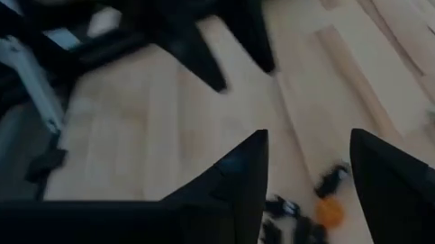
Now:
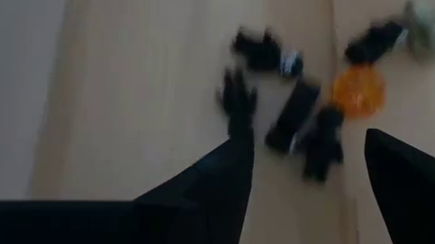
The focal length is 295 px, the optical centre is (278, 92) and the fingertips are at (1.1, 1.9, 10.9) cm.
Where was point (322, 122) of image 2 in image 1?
[316, 235]
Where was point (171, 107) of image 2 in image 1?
out of view
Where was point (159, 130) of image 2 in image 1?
out of view
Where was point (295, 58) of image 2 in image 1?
[291, 205]
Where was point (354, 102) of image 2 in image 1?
[329, 218]
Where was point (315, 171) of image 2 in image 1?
out of view
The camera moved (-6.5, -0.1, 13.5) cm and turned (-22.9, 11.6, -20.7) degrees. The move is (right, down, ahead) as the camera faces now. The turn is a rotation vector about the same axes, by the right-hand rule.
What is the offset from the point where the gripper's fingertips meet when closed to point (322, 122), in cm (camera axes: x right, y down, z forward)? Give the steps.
In image 1: (316, 235)
Lens distortion: small
Corrected for the turn = (316, 235) rotated by (22.9, -11.6, 20.7) degrees = (228, 103)
Disparity in x = 228 - 322 = -94 px
Pixels from centre = 228 - 278 = -50 px
Depth = (focal length * move right - pixels from centre * move ahead) / disparity = (295 * (-6.5) - (-50) * 13.5) / (-94) = (-1917.5 - (-675)) / (-94) = -1242.5 / (-94) = 13.2 cm
Right of the camera = (x - centre x) * depth / focal length = (322 - 278) * 13.2 / 295 = 2.0 cm
Down from the camera = (y - centre y) * depth / focal length = (122 - 92) * 13.2 / 295 = 1.3 cm
Offset = (right, down, depth) - fingertips = (2.0, 1.3, 13.2) - (1.1, 1.9, 10.9) = (0.9, -0.6, 2.3) cm
Would closing now pinch that exact spot? no
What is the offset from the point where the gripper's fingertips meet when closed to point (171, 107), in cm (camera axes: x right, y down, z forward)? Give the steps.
In image 1: out of view, so can't triangulate
Depth by eye ~ 13.7 cm
Right of the camera = (x - centre x) * depth / focal length = (171 - 278) * 13.7 / 295 = -5.0 cm
Down from the camera = (y - centre y) * depth / focal length = (107 - 92) * 13.7 / 295 = 0.7 cm
Offset = (right, down, depth) - fingertips = (-5.0, 0.7, 13.7) - (1.1, 1.9, 10.9) = (-6.1, -1.2, 2.8) cm
Would closing now pinch that exact spot? no
